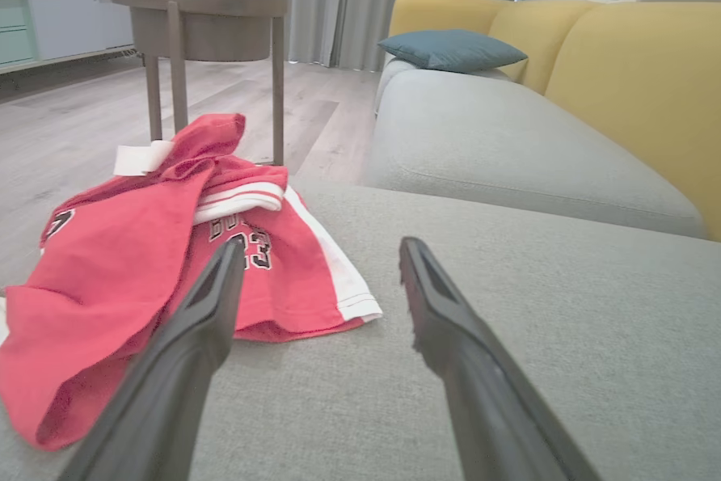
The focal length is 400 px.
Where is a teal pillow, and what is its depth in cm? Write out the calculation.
Pixel: (457, 51)
Edge pixels: (386, 50), (520, 50)
Size in the image = 520 - 386 = 134 px
Actual size ≈ 58.1 cm
Depth = focal length * actual size / size in the image = 400 * 58.1 / 134 = 173.4 cm
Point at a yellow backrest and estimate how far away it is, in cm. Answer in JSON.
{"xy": [697, 81], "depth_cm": 75.9}
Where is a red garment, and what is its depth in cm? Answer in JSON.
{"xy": [134, 234], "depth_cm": 27.9}
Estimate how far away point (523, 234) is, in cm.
41.7
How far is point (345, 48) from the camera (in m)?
3.661
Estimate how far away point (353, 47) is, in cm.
364.4
